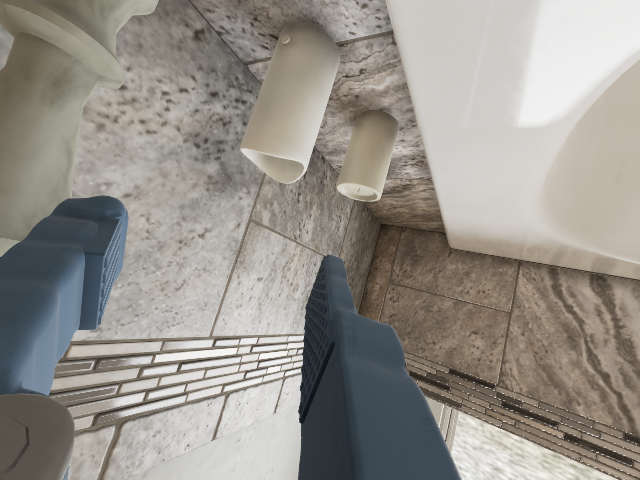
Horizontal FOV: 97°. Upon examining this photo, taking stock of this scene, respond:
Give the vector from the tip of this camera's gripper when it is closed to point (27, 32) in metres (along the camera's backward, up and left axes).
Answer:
(0.014, 0.116, 0.132)

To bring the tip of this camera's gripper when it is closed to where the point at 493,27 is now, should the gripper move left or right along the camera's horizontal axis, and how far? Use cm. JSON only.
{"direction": "right", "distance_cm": 12.9}

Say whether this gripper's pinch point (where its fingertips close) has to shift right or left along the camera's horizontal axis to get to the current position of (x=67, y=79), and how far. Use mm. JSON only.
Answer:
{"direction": "left", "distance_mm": 121}

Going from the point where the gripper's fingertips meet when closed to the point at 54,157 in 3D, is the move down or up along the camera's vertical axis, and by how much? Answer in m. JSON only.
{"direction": "up", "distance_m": 0.060}

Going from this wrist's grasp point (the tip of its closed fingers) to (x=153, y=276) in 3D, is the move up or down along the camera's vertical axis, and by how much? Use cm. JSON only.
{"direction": "down", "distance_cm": 2.2}

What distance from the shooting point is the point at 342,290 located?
0.342ft

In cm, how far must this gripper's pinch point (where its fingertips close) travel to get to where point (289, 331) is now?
49.0

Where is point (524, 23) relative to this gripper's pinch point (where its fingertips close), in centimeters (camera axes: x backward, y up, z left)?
(-5.2, 17.1, -14.5)

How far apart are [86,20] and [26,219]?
0.333ft

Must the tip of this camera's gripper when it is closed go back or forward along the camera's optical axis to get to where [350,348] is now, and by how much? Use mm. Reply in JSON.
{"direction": "back", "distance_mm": 72}

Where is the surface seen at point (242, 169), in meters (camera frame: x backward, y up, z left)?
(-0.416, 0.104, 0.115)

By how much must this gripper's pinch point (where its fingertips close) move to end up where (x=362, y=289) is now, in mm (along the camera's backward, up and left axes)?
(-788, -144, -144)

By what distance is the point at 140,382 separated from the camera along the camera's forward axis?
0.34m

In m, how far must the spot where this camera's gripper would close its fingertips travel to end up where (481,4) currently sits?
0.22

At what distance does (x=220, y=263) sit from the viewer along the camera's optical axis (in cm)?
41.0

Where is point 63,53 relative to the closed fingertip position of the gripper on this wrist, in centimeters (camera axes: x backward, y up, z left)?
(0.8, 11.1, 12.0)

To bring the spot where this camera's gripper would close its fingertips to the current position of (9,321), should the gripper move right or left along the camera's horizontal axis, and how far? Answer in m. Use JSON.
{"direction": "left", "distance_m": 0.053}

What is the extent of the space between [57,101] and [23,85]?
1.2cm

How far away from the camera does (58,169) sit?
138 mm
